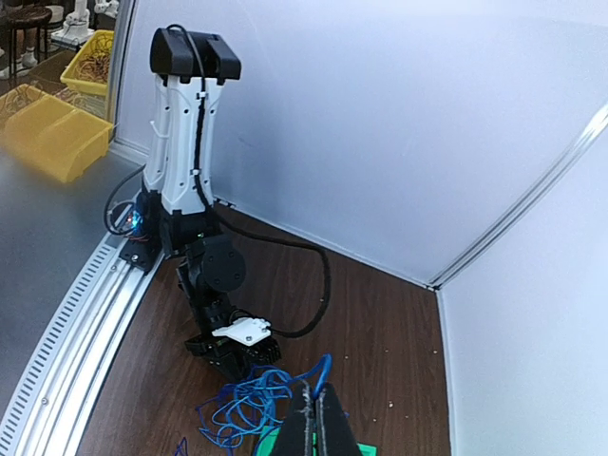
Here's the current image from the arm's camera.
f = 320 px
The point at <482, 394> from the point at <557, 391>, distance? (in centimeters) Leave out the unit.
19.6

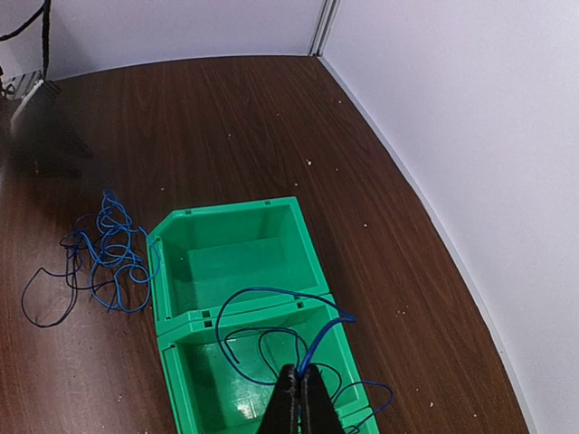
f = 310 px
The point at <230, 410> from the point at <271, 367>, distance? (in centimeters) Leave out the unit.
6.9

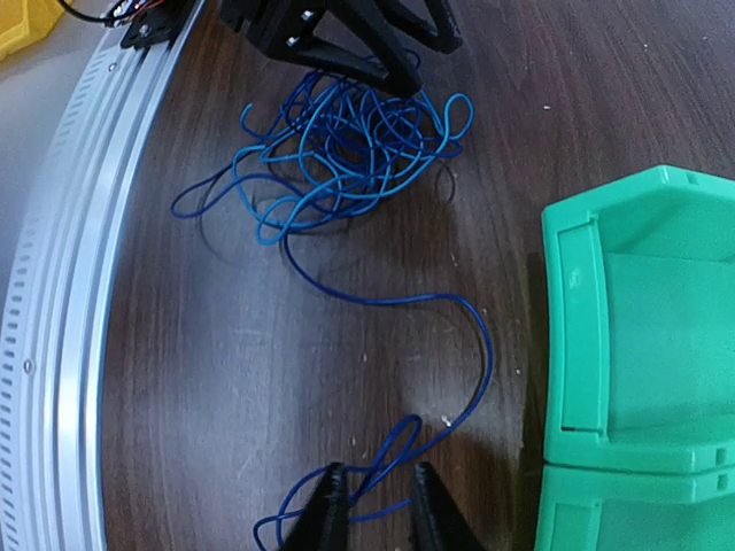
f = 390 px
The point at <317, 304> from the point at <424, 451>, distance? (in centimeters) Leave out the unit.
9.3

